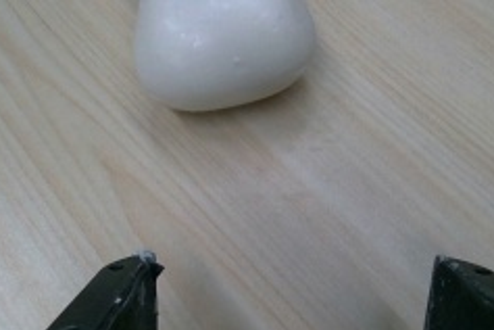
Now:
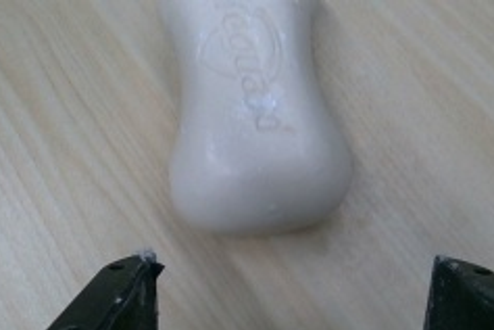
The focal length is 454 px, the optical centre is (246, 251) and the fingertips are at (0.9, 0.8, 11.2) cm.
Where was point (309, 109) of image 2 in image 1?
out of view
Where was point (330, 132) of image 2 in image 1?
out of view
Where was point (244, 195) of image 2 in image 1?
[205, 50]
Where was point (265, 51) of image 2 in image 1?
out of view
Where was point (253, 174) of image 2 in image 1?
[210, 27]
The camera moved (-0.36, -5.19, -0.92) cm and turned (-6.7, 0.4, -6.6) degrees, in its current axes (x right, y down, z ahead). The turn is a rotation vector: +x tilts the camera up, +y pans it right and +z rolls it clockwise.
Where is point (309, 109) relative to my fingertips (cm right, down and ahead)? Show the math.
Match in image 1: out of view, so can't triangulate
Depth ≈ 12.0 cm
Right of the camera = (x − centre x) × depth / focal length = (309 − 246) × 12.0 / 454 = 1.7 cm
Down from the camera = (y − centre y) × depth / focal length = (109 − 251) × 12.0 / 454 = -3.8 cm
From the fingertips = (right, down, depth) − fingertips = (1.7, -3.8, 12.0) − (0.9, 0.8, 11.2) = (0.8, -4.6, 0.8) cm
Between the fingers? no
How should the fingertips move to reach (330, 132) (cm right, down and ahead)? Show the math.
Match in image 1: out of view, so can't triangulate
Depth ≈ 12.2 cm
Right of the camera = (x − centre x) × depth / focal length = (330 − 246) × 12.2 / 454 = 2.3 cm
Down from the camera = (y − centre y) × depth / focal length = (132 − 251) × 12.2 / 454 = -3.2 cm
From the fingertips = (right, down, depth) − fingertips = (2.3, -3.2, 12.2) − (0.9, 0.8, 11.2) = (1.4, -4.0, 1.0) cm
Between the fingers? no
